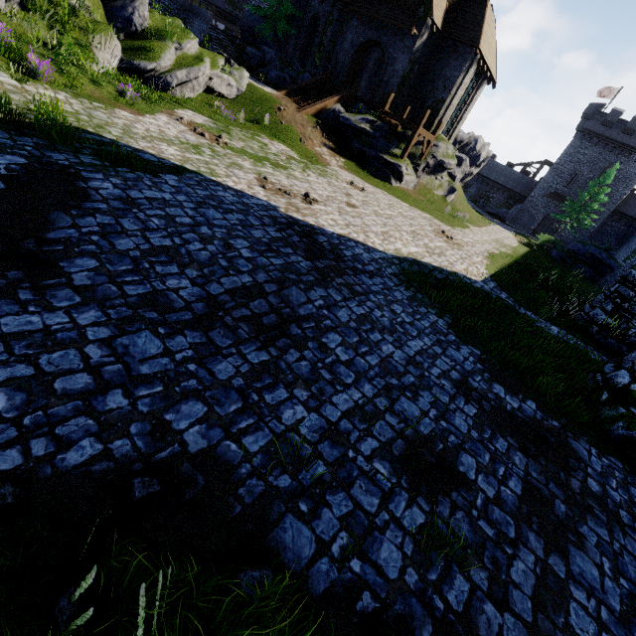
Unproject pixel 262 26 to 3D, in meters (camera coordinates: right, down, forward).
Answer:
(-4.96, -26.23, 28.59)

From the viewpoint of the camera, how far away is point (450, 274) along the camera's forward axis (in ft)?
35.9

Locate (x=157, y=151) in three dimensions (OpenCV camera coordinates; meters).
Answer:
(-4.28, -4.44, 8.48)

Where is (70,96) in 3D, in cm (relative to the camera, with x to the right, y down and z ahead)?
(-699, -623, 896)

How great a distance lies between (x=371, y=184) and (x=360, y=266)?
13394mm

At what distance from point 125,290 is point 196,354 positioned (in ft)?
4.59

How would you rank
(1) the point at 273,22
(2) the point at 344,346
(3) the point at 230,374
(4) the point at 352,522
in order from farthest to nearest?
(1) the point at 273,22, (2) the point at 344,346, (3) the point at 230,374, (4) the point at 352,522

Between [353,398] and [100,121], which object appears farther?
[100,121]

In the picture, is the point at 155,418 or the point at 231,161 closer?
the point at 155,418

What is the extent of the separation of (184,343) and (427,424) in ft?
12.4

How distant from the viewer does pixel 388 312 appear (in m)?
7.28

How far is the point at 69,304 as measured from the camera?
12.7ft

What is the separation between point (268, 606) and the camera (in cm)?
228

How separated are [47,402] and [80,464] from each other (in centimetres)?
72

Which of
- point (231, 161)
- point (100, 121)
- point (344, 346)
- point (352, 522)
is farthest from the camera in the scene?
point (231, 161)

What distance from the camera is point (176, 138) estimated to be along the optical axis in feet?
33.4

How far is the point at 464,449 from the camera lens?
15.9ft

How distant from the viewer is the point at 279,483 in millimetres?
3301

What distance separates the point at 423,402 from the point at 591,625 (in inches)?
116

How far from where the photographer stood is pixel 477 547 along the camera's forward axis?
11.9 ft

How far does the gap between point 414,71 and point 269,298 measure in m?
27.6

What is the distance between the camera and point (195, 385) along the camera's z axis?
12.5 ft

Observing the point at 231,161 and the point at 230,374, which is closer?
the point at 230,374
